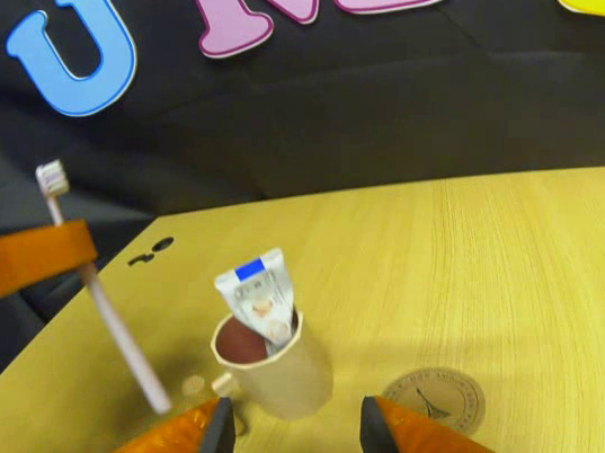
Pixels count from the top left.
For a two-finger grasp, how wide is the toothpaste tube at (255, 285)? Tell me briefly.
A grasp on the toothpaste tube at (255, 285) requires a jaw opening of about 4.5 cm.
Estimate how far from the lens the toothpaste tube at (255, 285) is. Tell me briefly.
Measured from the camera, the toothpaste tube at (255, 285) is 23.9 cm away.
